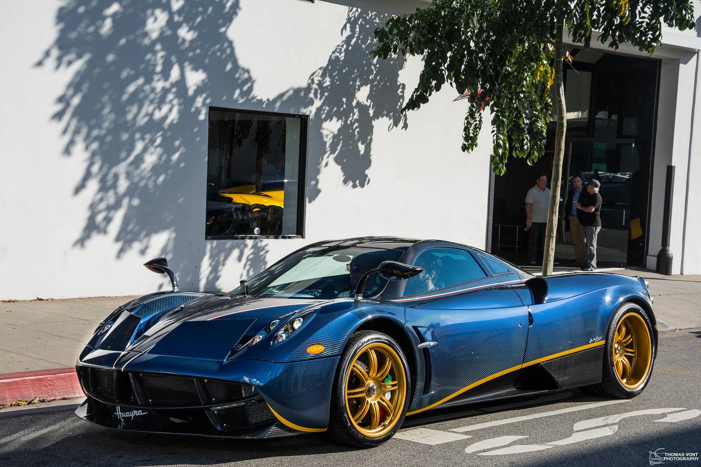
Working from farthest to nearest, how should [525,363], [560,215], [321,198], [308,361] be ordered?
1. [560,215]
2. [321,198]
3. [525,363]
4. [308,361]

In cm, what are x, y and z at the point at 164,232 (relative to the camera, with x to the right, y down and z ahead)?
(-251, -1, 1077)

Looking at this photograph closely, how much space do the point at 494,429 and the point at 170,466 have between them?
6.95 feet

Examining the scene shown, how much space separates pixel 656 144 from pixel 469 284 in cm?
1211

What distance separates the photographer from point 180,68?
10.7 m

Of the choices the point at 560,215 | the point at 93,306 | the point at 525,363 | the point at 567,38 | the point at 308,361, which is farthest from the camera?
the point at 560,215

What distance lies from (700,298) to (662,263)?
298 centimetres

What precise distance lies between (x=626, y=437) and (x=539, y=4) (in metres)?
6.59

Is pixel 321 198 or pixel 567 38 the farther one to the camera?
pixel 567 38

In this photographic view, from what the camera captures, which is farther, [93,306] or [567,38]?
[567,38]

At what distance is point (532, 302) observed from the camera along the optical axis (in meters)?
5.64

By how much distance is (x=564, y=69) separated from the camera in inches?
645

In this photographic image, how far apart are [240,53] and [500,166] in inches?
156

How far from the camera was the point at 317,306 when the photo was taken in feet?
15.3

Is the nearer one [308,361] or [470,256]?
[308,361]

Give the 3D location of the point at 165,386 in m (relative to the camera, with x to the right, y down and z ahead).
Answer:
(-0.98, 0.81, 4.27)

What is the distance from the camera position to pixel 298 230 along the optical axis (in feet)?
40.0

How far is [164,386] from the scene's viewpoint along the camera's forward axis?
14.0ft

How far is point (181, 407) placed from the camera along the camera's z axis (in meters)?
4.21

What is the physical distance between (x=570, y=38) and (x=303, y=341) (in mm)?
11794

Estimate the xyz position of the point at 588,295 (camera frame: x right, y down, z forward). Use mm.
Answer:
(1783, 465, 6004)

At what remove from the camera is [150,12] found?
411 inches

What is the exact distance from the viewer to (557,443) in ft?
15.9
